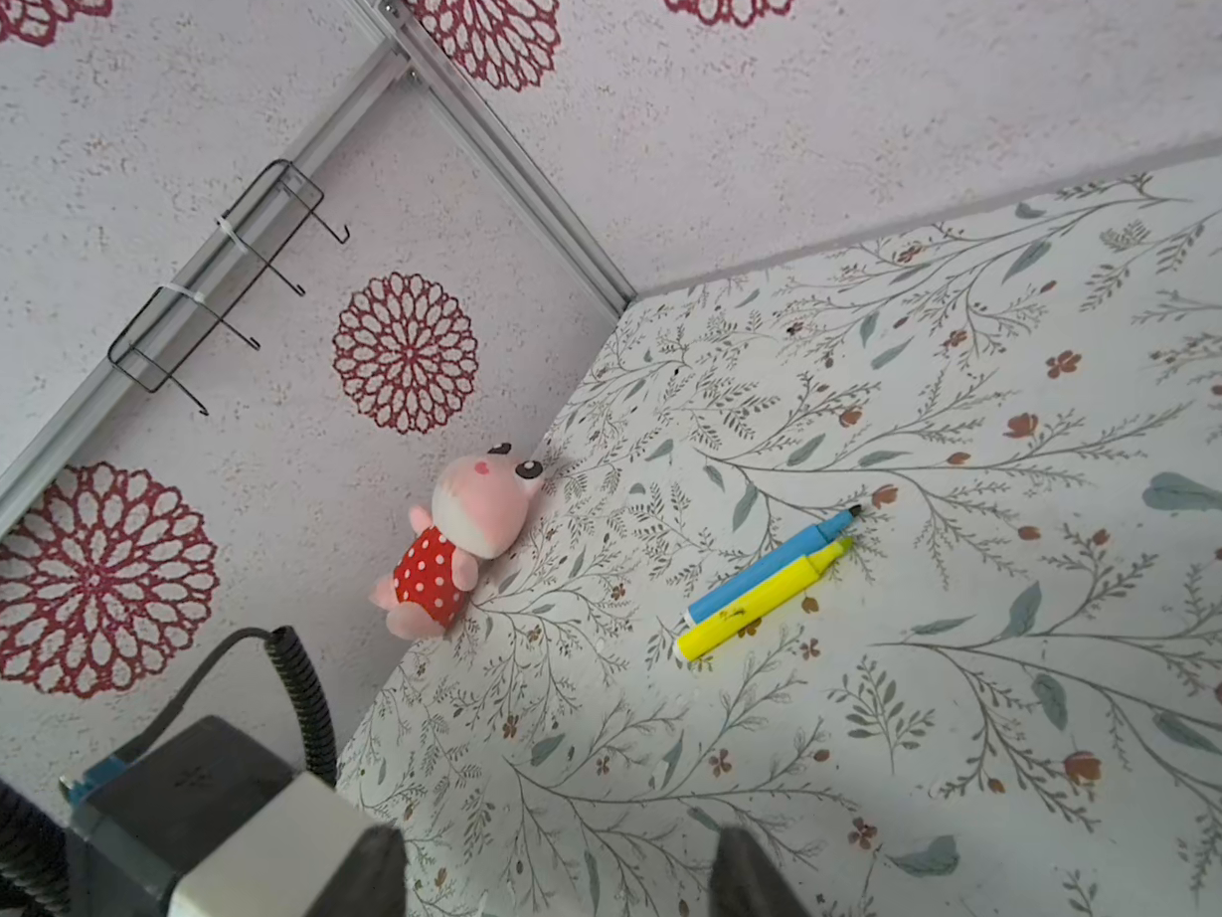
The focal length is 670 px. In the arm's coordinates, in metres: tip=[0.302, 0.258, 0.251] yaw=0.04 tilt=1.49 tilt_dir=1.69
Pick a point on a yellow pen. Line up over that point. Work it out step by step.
Yellow pen: at (761, 606)
Spot straight below the gripper: below the picture
Gap right in the picture ≈ -0.029 m
Gap up in the picture ≈ 0.241 m
Picture right, in the arm's axes = (cos(yaw), sin(yaw)) = (cos(0.04), sin(0.04)) = (0.999, 0.040)
Picture up, in the arm's axes = (-sin(yaw), cos(yaw)) = (-0.040, 0.999)
Move = gap right · picture right + gap up · picture up = -0.029 · (0.999, 0.040) + 0.241 · (-0.040, 0.999) = (-0.039, 0.240) m
New position = tip + move = (0.302, 0.258) + (-0.039, 0.240) = (0.263, 0.498) m
Distance to move = √((-0.039)² + 0.240²) = 0.243 m
Lined up already (within 0.02 m)? 0.243 ≥ 0.02, so no
